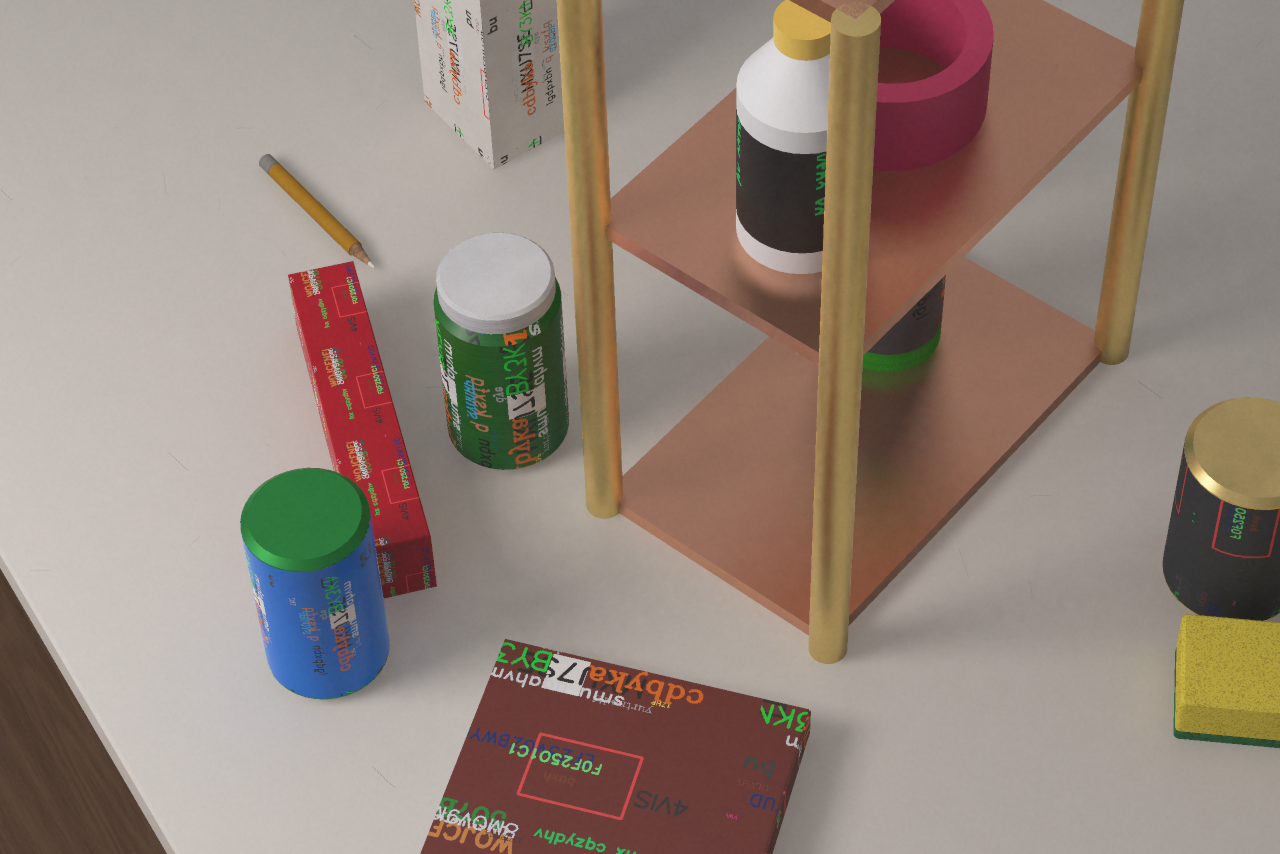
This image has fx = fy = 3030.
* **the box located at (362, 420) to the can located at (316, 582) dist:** 0.17 m
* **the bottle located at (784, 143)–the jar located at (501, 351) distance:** 0.27 m
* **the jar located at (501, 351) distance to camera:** 1.62 m
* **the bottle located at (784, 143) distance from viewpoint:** 1.41 m
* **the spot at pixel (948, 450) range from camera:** 1.69 m
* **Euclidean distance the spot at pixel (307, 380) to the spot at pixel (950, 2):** 0.45 m
